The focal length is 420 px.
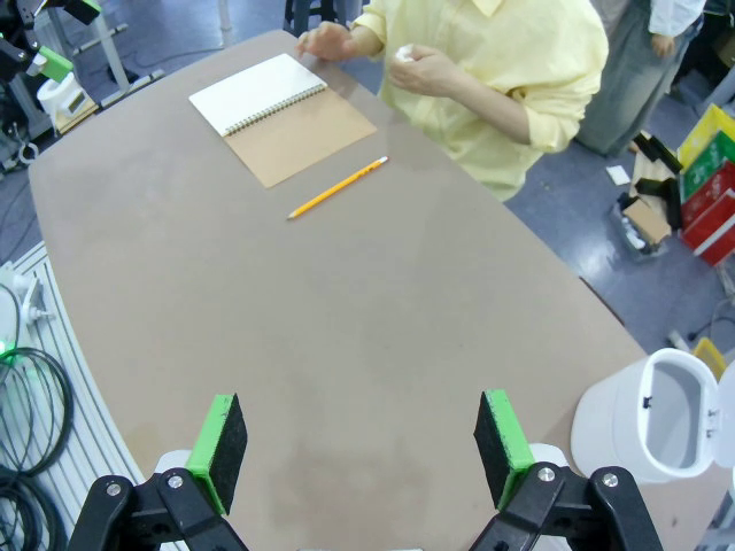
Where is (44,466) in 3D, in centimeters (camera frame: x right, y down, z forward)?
(-52.3, 29.2, 48.1)

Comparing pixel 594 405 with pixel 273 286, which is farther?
pixel 273 286

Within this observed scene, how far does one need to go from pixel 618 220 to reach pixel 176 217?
1885 mm

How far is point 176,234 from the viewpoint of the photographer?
52.6cm

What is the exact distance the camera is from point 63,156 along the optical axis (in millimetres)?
584

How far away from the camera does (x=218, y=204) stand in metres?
0.55

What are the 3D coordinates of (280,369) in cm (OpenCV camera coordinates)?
(-9.8, 9.3, 45.7)

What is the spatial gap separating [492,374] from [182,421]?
36.1 centimetres

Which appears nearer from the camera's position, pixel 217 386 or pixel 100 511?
pixel 100 511

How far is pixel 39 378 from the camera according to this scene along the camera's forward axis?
544mm

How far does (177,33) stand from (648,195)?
310.6 centimetres

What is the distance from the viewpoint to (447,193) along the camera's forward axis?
1.922 ft

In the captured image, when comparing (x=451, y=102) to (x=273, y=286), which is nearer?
(x=273, y=286)

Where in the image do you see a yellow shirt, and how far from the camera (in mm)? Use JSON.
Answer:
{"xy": [505, 69], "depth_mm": 569}

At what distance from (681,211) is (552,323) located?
77.41 inches

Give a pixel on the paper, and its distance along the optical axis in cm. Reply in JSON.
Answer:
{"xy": [404, 54], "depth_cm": 56.7}

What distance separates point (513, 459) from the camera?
0.10 m

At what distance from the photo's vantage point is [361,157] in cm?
60.5

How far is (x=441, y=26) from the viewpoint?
572 millimetres
